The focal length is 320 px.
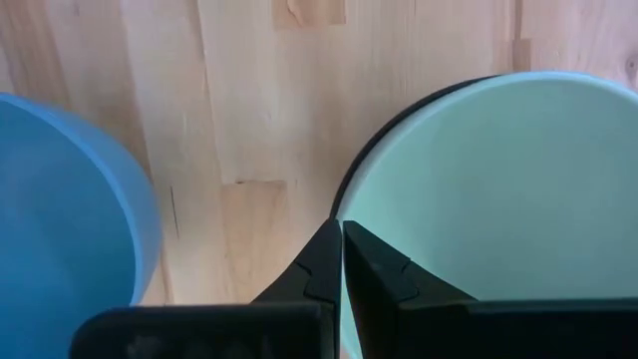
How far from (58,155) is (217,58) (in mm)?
111

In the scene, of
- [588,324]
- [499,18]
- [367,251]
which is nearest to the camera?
[588,324]

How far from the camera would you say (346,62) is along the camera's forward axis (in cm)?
19.8

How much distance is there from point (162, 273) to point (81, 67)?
0.473ft

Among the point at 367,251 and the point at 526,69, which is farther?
the point at 526,69

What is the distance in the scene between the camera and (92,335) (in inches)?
1.36

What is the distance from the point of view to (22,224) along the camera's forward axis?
0.203 m

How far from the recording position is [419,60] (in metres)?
0.197

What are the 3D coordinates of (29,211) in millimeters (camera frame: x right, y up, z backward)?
(-182, -21, -203)

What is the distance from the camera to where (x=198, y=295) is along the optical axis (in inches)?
9.10

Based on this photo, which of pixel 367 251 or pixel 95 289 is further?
pixel 95 289

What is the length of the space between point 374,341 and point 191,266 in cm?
18.4

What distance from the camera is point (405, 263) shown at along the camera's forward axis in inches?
2.94

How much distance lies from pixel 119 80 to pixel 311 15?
12.6 cm

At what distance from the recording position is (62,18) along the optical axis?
0.195 meters

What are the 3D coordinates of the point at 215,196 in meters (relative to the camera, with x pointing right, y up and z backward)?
(-0.067, -0.012, -0.216)

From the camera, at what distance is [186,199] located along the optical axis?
217 mm
